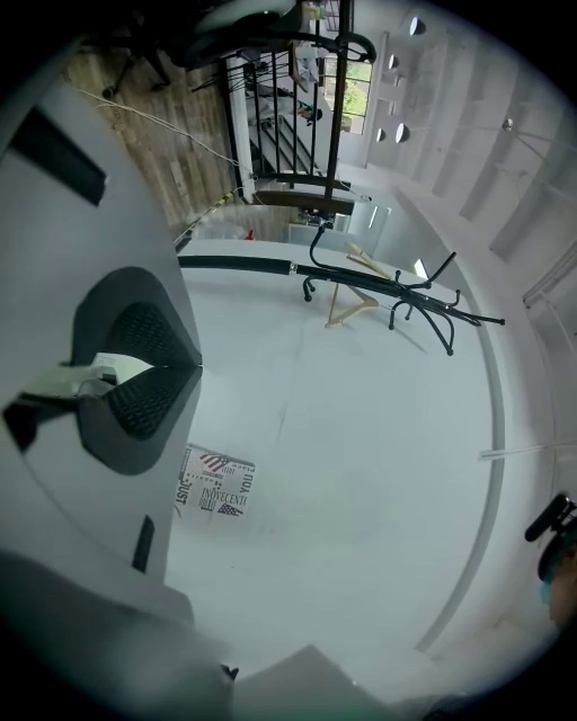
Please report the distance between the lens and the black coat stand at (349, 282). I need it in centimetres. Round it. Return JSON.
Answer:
{"answer_cm": 50}
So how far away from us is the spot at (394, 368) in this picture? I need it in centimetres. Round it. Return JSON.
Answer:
{"answer_cm": 63}
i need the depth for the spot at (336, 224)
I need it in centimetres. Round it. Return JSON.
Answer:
{"answer_cm": 451}
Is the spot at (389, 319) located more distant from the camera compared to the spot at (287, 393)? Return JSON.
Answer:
{"answer": true}
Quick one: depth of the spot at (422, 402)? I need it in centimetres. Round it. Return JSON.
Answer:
{"answer_cm": 58}
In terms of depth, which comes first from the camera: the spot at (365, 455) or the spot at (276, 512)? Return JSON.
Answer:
{"answer": "spot at (276, 512)"}
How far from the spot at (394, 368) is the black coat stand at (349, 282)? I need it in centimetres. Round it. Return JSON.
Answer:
{"answer_cm": 39}
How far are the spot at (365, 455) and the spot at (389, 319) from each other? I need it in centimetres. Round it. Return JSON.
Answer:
{"answer_cm": 61}
